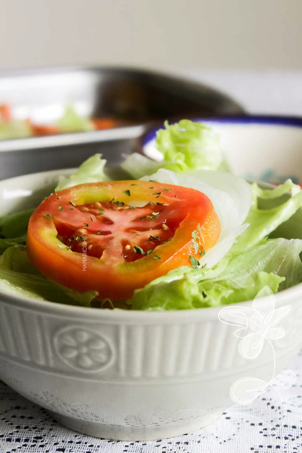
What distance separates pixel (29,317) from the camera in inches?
8.8 in
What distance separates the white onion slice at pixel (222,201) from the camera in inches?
11.6 in
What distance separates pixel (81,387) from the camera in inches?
9.2 in
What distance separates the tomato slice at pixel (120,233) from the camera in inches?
10.4 in
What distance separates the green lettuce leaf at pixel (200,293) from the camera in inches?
9.6 in
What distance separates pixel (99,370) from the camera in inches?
8.9 in
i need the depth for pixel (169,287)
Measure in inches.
9.4 in
